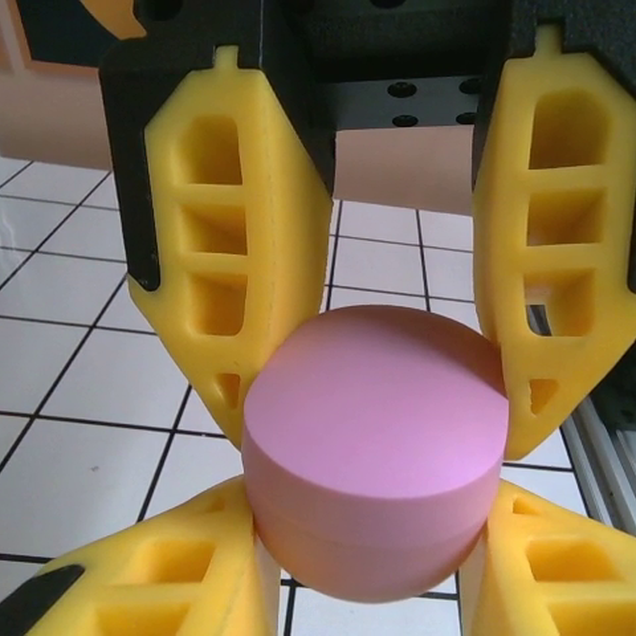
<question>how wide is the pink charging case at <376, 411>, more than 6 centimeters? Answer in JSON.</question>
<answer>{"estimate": false}</answer>
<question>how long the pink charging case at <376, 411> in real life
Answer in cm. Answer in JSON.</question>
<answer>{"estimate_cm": 4.8}</answer>
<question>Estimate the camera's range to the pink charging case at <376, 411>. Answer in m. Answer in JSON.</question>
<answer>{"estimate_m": 0.073}</answer>
